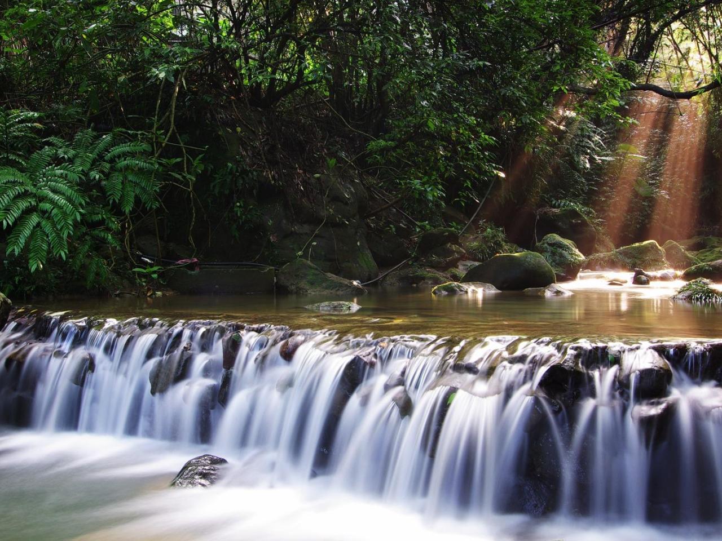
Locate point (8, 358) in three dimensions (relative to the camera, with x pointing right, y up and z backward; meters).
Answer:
(-3.28, -0.82, -5.46)

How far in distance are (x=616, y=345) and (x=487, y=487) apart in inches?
46.9

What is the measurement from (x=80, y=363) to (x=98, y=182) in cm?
383

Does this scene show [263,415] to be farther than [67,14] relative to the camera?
No

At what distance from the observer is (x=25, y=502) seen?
146 inches

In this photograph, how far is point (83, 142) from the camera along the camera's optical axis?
25.5 ft

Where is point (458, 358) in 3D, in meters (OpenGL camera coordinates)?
(0.66, -0.60, -3.97)

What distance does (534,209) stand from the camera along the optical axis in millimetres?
17094

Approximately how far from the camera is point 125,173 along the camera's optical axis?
7742mm

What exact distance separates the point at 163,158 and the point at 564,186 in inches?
543

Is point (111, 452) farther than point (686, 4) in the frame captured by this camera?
No

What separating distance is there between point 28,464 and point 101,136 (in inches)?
221

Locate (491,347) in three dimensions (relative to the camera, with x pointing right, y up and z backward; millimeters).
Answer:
(898, -529, -4035)

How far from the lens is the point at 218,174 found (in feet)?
31.8

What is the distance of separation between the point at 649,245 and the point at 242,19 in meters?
11.4

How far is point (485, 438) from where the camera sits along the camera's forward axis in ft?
11.6

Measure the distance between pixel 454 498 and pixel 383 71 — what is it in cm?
699

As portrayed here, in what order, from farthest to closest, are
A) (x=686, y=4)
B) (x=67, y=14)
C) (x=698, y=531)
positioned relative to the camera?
(x=686, y=4)
(x=67, y=14)
(x=698, y=531)

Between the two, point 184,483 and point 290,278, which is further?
point 290,278

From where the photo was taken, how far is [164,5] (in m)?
8.39

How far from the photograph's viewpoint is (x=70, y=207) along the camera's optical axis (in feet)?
21.5

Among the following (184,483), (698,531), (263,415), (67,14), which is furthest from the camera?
(67,14)

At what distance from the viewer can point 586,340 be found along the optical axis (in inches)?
152
